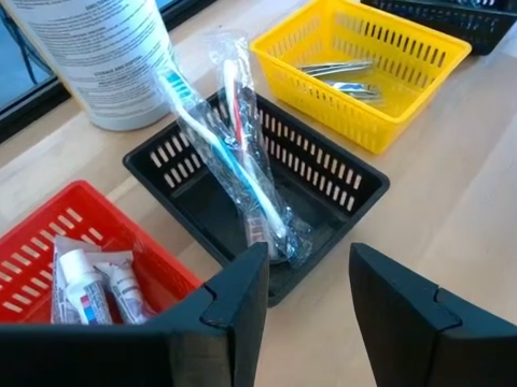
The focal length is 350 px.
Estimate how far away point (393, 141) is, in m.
0.306
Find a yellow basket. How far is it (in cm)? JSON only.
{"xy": [338, 31], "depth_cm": 35.4}
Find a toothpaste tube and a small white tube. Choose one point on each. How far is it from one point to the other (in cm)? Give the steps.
Toothpaste tube: pixel (65, 315), depth ~ 21.8 cm
Small white tube: pixel (86, 299), depth ~ 20.8 cm
Offset across the image ~ 2.3 cm
Depth offset = 21.8 - 20.8 = 1.0 cm
Straight-line distance = sqrt(offset across the image**2 + depth offset**2) = sqrt(2.3**2 + 1.0**2) = 2.5 cm
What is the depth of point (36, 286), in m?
0.243
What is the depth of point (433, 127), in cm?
31.0
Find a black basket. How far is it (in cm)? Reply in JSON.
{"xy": [331, 186], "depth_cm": 26.2}
